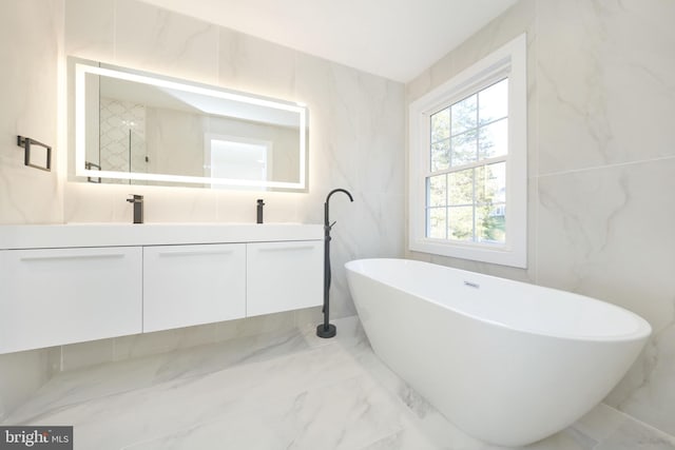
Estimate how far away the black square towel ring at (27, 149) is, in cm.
120.2
